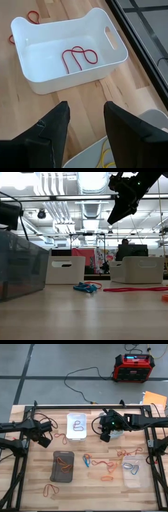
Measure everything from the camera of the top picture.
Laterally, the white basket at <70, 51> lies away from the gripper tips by 0.02 m left.
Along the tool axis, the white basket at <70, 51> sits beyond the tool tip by 0.27 m.
